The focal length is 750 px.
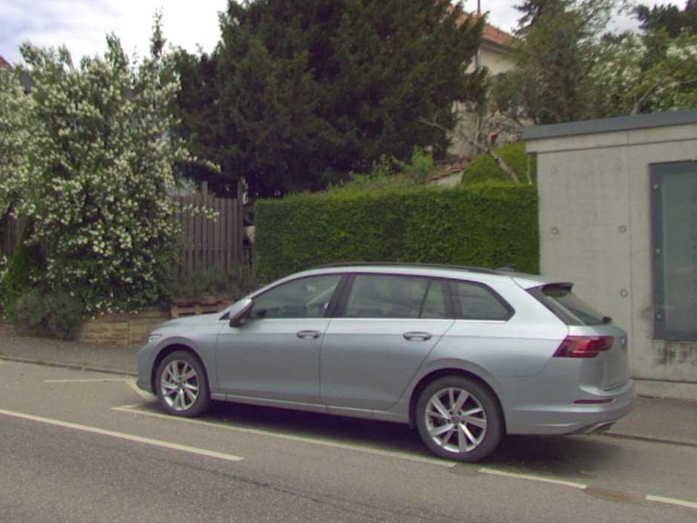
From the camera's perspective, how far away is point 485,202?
370 inches

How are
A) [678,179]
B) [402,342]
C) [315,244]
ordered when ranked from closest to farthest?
[402,342] → [678,179] → [315,244]

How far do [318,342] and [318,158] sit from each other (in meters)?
9.95

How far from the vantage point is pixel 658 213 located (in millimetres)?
8689

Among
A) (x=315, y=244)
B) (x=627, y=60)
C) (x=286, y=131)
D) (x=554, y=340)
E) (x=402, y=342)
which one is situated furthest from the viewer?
(x=627, y=60)

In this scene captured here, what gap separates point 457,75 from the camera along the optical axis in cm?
1623

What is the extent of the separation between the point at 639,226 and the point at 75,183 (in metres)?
8.15

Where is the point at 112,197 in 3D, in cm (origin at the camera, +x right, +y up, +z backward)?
(-381, 100, -1161)

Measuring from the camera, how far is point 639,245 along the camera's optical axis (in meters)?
8.73

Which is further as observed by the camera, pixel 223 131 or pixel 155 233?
pixel 223 131

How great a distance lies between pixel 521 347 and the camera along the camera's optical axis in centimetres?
570

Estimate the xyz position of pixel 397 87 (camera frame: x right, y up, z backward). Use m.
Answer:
(0.93, 3.35, -15.06)

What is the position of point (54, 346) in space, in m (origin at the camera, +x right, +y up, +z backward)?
(-5.07, -1.45, -12.32)

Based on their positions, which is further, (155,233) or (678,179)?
(155,233)

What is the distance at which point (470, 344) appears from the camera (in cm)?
574

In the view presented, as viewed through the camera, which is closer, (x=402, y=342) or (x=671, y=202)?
(x=402, y=342)

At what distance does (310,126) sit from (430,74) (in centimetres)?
264

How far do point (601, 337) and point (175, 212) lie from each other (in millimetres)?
9276

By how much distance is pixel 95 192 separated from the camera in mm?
12202

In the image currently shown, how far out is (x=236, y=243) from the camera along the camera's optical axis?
15402 mm

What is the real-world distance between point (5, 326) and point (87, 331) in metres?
2.25

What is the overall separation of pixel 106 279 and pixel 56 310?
108 cm

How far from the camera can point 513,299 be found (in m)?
5.92
